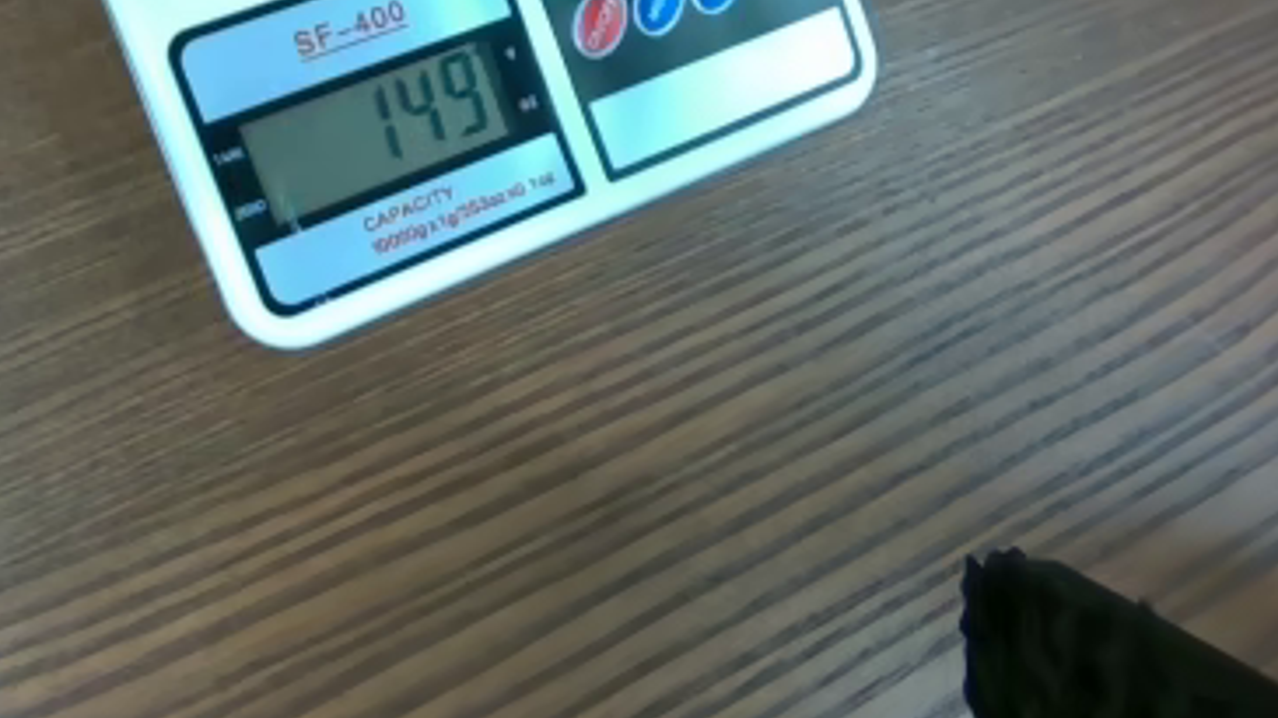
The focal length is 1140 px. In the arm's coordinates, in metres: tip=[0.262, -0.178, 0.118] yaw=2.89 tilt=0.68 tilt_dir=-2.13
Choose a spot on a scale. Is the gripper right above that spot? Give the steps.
Scale: pixel (502, 99)
Where the gripper would land: (304, 498)
Gap right in the image ≈ 0.035 m
Gap up in the image ≈ 0.077 m
Image right, in the arm's axes = (cos(yaw), sin(yaw)) = (cos(2.89), sin(2.89)) = (-0.969, 0.249)
Image up, in the arm's axes = (-sin(yaw), cos(yaw)) = (-0.249, -0.969)
Move = gap right × image right + gap up × image up = 0.035 × (-0.969, 0.249) + 0.077 × (-0.249, -0.969) = (-0.053, -0.066) m
Target = tip + move = (0.262, -0.178) + (-0.053, -0.066) = (0.209, -0.244) m
Length of the move = √((-0.053)² + (-0.066)²) = 0.085 m
Lined up (within 0.02 m)? 0.085 ≥ 0.02, so no
